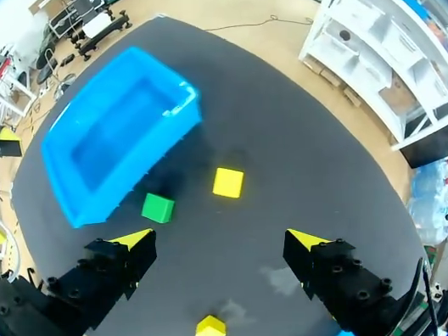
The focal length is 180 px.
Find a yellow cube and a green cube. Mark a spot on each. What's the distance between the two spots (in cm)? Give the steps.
Yellow cube: pixel (227, 182), depth ≈ 20.5 cm
Green cube: pixel (159, 209), depth ≈ 20.2 cm
Offset across the image ≈ 8.9 cm
Depth offset = 20.5 - 20.2 = 0.3 cm
Straight-line distance = √(offset across the image² + depth offset²) = √(8.9² + 0.3²) = 8.9 cm
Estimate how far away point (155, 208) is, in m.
0.20
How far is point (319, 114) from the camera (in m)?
0.26
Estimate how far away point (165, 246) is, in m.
0.21
